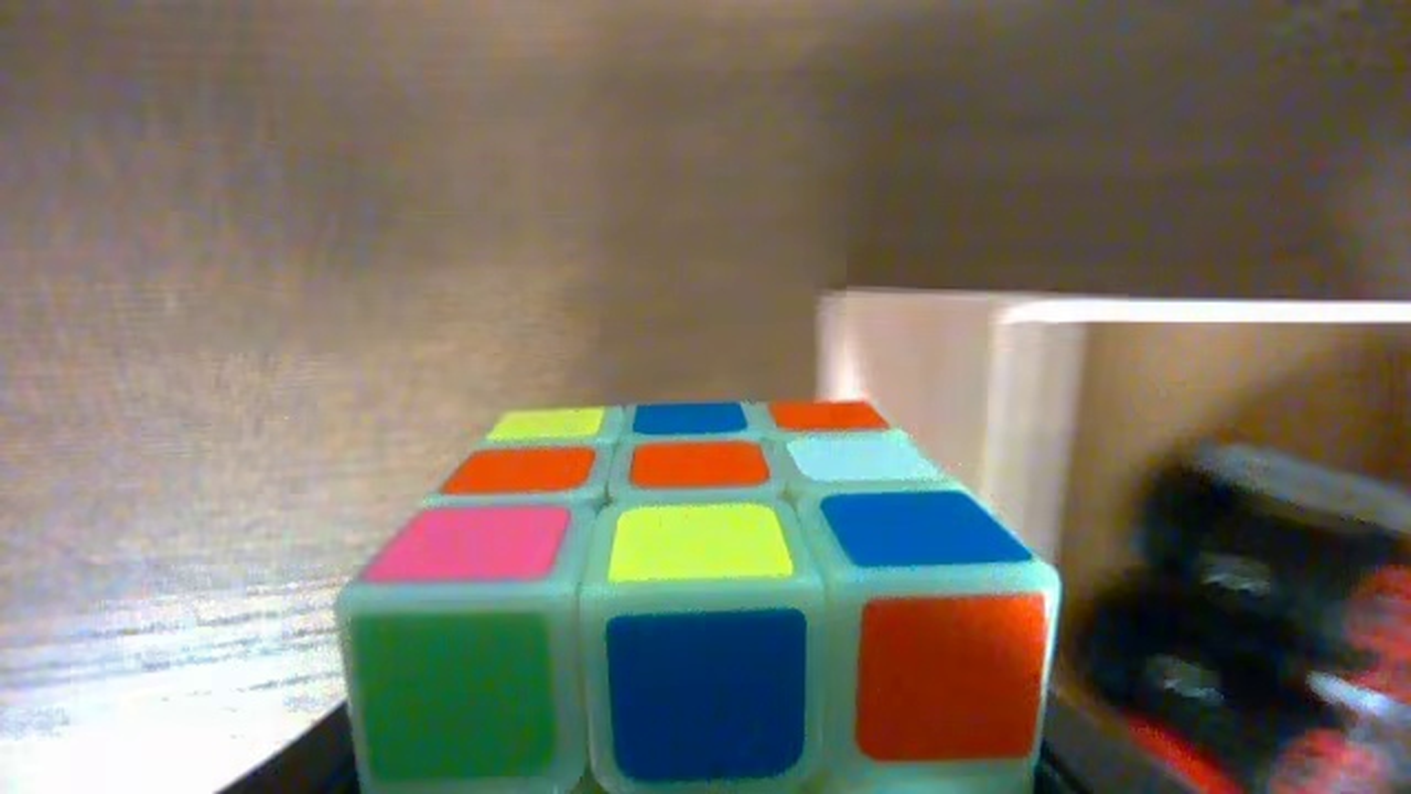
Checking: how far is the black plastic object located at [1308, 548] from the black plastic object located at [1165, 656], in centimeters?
approx 4.8 cm
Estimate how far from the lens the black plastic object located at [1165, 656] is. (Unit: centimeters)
The black plastic object located at [1165, 656] sits about 20.4 cm away.
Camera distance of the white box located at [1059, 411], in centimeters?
Roughly 21.1 cm from the viewpoint.
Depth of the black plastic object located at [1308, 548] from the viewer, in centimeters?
18.1 cm, roughly.
